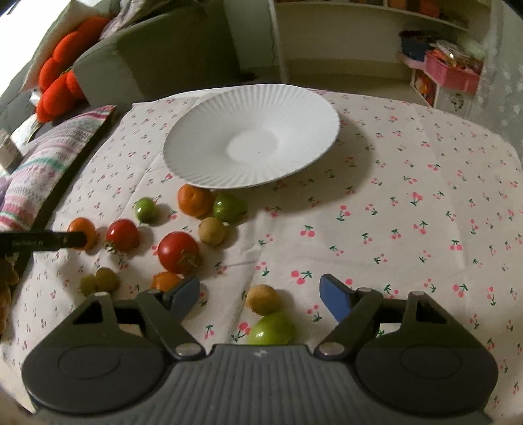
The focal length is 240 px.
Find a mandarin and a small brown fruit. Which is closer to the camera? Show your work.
Mandarin: at (83, 230), depth ≈ 24.2 cm
Small brown fruit: at (262, 299), depth ≈ 17.8 cm
Compare the depths: 17.8 < 24.2
Closer: small brown fruit
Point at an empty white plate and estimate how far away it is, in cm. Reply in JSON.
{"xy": [203, 137], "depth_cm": 30.2}
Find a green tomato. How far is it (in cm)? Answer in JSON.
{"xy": [271, 329], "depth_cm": 16.0}
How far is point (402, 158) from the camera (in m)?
0.26
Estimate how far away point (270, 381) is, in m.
0.05
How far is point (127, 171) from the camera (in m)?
0.33
